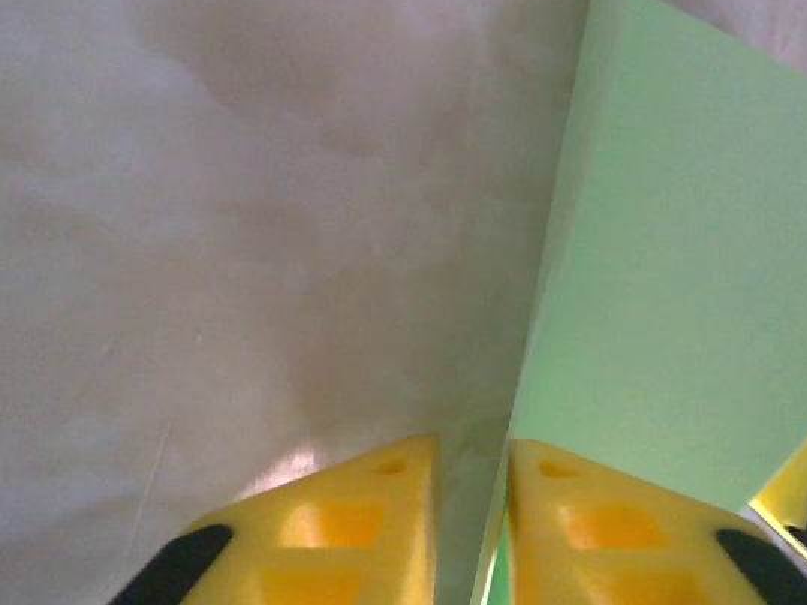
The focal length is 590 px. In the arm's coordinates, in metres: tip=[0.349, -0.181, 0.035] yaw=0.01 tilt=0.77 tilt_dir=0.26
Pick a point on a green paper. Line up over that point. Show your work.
Green paper: at (696, 240)
Where the gripper would land: (397, 415)
Error right in the picture ≈ 0.059 m
Error up in the picture ≈ 0.027 m
Picture right, in the arm's axes = (cos(yaw), sin(yaw)) = (cos(0.01), sin(0.01)) = (1.000, 0.010)
Picture up, in the arm's axes = (-sin(yaw), cos(yaw)) = (-0.010, 1.000)
Move = error right · picture right + error up · picture up = 0.059 · (1.000, 0.010) + 0.027 · (-0.010, 1.000) = (0.059, 0.028) m
Goal = tip + move = (0.349, -0.181) + (0.059, 0.028) = (0.408, -0.153) m
Length of the move = √(0.059² + 0.028²) = 0.065 m
Already lined up (within 0.02 m)? 0.065 ≥ 0.02, so no
